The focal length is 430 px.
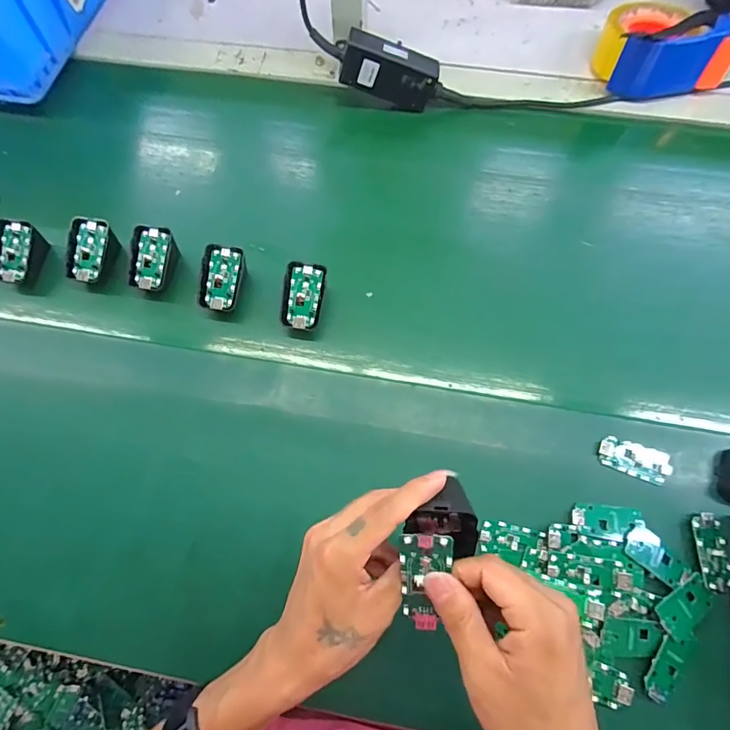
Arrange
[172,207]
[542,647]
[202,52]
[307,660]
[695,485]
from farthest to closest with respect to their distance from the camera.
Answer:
[202,52]
[172,207]
[695,485]
[307,660]
[542,647]

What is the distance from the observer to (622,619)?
1.189ft

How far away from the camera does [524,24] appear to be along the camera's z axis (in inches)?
25.64

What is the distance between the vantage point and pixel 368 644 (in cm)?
25.6

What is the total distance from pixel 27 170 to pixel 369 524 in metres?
0.650

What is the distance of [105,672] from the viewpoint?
2.101 ft

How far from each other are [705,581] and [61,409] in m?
0.632

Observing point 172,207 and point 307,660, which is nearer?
point 307,660

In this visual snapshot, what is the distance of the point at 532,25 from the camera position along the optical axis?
0.647 meters

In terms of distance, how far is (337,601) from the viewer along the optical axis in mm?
249

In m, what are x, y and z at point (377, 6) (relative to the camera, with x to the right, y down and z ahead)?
(0.016, -0.518, 0.662)

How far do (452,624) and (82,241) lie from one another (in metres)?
0.517

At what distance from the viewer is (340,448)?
0.415m

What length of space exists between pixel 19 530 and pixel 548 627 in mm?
456

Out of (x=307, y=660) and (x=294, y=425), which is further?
(x=294, y=425)

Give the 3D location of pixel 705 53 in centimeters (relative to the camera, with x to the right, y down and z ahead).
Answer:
(40.4, -36.7, 55.1)

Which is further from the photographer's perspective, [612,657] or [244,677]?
[612,657]

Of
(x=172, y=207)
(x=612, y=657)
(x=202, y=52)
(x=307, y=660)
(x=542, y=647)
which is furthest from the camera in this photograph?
(x=202, y=52)

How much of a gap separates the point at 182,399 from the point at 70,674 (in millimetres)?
544

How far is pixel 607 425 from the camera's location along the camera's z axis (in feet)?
1.398

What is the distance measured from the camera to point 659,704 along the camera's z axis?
0.350m

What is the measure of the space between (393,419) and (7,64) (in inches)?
25.40

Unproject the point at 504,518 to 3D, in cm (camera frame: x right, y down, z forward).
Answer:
(12.9, 14.3, 39.7)
